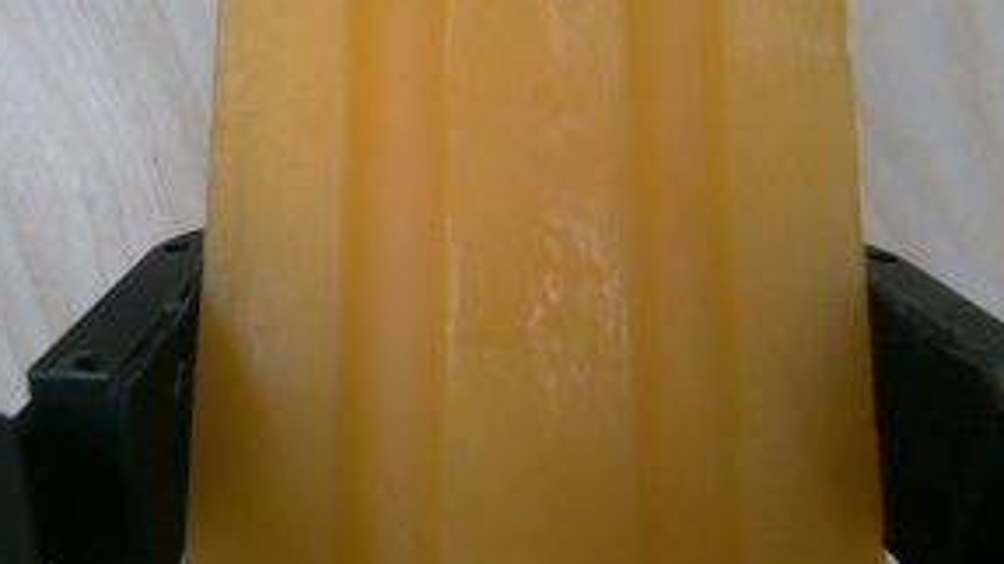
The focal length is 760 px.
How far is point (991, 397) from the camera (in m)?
0.063
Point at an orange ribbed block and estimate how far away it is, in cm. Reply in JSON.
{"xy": [536, 397], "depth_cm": 7.5}
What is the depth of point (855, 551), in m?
0.075
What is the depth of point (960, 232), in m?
0.148
